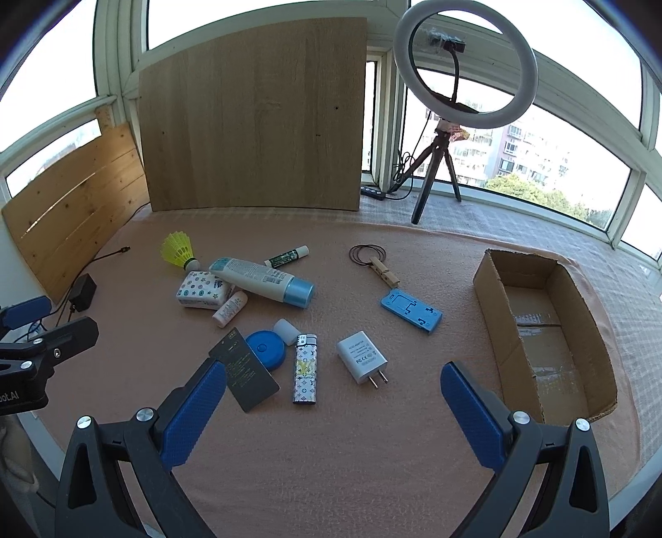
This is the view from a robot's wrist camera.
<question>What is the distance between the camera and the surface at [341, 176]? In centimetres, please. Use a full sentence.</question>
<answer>The surface at [341, 176] lies at roughly 45.7 centimetres from the camera.</answer>
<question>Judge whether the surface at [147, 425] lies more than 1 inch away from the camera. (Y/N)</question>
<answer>Y.</answer>
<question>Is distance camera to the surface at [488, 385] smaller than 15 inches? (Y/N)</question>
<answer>Y.</answer>
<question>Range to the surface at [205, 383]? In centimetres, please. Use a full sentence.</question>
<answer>Looking through the camera, the surface at [205, 383] is about 8.5 centimetres away.</answer>
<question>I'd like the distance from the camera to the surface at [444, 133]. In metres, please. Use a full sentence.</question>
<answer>From the lens, the surface at [444, 133] is about 0.386 metres away.</answer>
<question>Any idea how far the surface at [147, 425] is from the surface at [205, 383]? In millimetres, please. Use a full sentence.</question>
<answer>The vector from the surface at [147, 425] to the surface at [205, 383] has a length of 32 millimetres.</answer>
